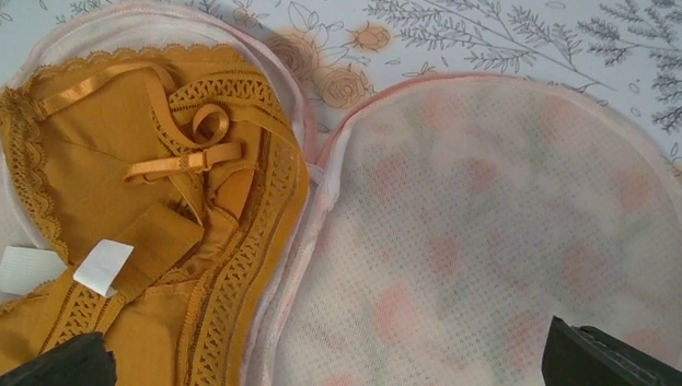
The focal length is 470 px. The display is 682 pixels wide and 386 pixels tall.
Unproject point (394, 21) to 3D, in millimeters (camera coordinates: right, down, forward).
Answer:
(33, -107, 292)

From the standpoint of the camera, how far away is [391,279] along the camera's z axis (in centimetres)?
24.2

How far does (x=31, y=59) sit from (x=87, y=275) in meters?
0.14

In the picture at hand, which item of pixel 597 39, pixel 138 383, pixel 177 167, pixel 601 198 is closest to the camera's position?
pixel 138 383

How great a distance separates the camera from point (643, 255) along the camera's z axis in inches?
9.44

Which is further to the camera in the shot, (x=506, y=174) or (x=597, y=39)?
(x=597, y=39)

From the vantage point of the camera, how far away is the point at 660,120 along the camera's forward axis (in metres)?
0.26

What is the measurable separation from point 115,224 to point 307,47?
0.500ft

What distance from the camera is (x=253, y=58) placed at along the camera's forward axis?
0.24 meters

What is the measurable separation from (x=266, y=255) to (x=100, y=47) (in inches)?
6.00

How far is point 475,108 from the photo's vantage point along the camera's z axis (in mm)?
266

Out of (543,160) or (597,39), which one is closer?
(543,160)

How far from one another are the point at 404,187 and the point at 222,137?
0.328 ft

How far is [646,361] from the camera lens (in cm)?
7.7

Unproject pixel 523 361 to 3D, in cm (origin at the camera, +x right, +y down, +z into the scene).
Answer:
(8.7, 8.1, 22.7)

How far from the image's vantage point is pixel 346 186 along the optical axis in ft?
0.85

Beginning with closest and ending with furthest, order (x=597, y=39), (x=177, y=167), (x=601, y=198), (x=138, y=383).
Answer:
1. (x=138, y=383)
2. (x=177, y=167)
3. (x=601, y=198)
4. (x=597, y=39)

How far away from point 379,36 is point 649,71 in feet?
0.52

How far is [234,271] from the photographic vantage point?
213 millimetres

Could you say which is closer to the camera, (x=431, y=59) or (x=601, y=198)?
(x=601, y=198)

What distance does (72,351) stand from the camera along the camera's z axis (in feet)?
0.27

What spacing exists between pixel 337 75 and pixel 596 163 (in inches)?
5.99

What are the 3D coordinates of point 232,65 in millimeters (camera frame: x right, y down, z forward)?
(-55, -65, 237)
